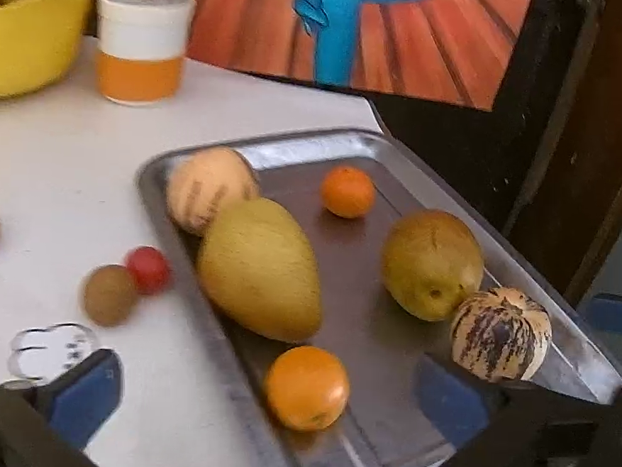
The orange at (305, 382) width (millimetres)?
34 millimetres.
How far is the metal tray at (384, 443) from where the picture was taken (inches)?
8.1 inches.
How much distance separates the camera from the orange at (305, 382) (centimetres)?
19.7 centimetres.
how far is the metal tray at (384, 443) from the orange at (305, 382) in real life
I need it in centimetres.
4.8 centimetres.
